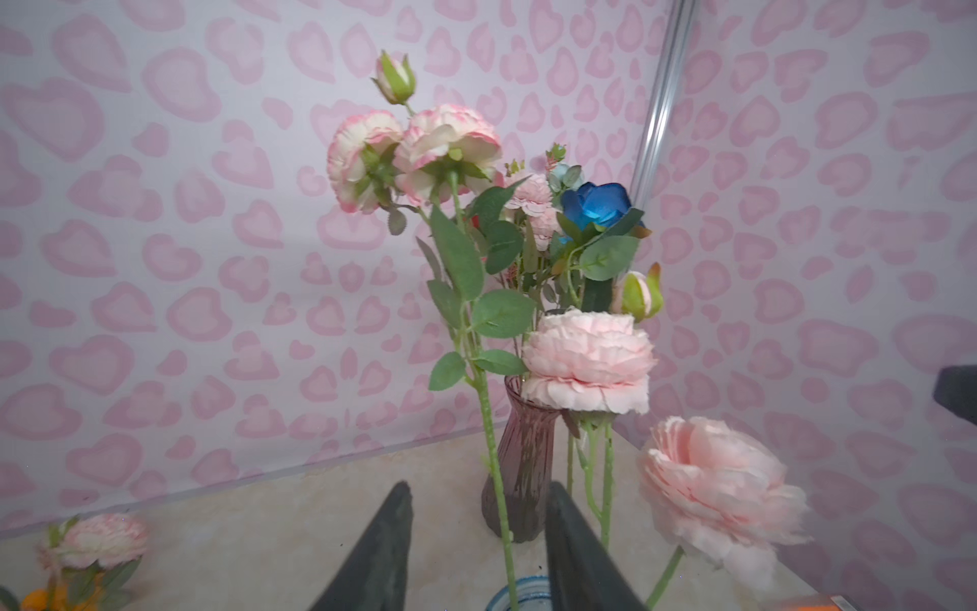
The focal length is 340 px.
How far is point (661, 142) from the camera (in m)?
0.727
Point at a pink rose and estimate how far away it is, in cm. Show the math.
Location: (717, 493)
Endpoints: (693, 548), (756, 440)
Apparent size = √((756 - 693)² + (548 - 440)²) = 125 px
Actual size ≈ 6.1 cm
Distance = focal length · actual size / apparent size = 340 · 6.1 / 125 = 16.6 cm
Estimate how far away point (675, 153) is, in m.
0.712
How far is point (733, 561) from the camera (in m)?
0.162
